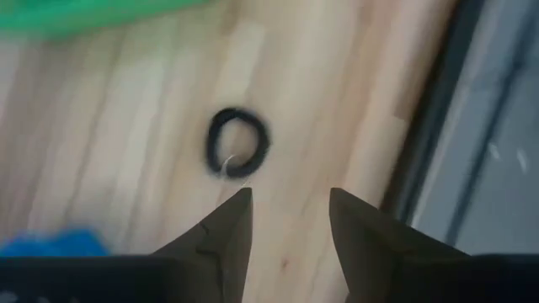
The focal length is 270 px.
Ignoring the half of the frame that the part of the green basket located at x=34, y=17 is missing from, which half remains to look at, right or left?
left
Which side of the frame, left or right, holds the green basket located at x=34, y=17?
left
